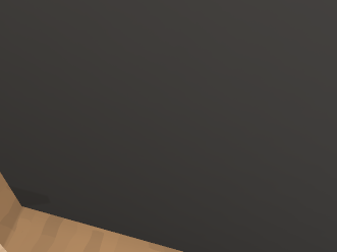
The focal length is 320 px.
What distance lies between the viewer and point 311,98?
1.436 feet

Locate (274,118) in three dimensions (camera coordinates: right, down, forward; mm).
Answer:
(148, -9, 476)

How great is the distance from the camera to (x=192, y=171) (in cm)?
62.8

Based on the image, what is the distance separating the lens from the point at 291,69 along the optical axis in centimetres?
40.9

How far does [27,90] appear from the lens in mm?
530

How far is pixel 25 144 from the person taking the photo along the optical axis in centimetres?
68.2

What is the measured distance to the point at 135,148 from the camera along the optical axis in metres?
0.607

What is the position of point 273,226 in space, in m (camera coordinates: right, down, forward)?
(0.237, 0.232, 0.740)

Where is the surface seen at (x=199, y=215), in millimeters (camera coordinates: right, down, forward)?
(74, 226, 781)

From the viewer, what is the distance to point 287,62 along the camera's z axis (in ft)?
1.319

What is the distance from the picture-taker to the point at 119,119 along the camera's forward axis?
0.545 meters

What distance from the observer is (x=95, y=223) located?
99.3cm
